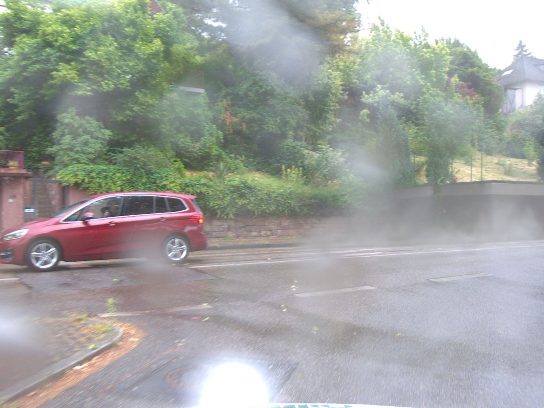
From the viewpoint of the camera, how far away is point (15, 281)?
1002cm

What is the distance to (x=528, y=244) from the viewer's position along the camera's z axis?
55.2 ft

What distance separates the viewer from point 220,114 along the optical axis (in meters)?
26.2

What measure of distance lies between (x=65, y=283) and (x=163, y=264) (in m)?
3.04

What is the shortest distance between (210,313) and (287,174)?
2029 centimetres

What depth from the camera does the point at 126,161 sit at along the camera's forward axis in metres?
20.0

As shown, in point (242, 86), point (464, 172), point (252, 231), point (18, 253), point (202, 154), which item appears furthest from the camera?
point (464, 172)

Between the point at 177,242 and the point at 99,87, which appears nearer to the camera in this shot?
the point at 177,242

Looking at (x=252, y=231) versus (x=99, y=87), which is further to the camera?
(x=252, y=231)

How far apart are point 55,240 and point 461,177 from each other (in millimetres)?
31818

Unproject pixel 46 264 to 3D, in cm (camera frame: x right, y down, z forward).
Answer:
(-456, 115, 1117)

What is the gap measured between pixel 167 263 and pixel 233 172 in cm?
1347

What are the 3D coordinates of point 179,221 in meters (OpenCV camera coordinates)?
(-2.12, 0.37, 12.55)

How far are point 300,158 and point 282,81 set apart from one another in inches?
149

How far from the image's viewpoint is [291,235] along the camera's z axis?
23.1 metres

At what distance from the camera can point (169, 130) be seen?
24121 mm

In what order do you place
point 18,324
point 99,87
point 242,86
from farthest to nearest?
point 242,86 > point 99,87 > point 18,324

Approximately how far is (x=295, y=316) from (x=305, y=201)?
16199 mm

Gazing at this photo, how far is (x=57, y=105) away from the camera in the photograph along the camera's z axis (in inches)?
937

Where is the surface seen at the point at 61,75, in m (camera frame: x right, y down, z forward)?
(-7.43, -4.34, 19.51)

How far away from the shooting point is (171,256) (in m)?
12.3

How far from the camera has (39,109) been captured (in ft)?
76.2

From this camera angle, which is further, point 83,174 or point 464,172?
point 464,172
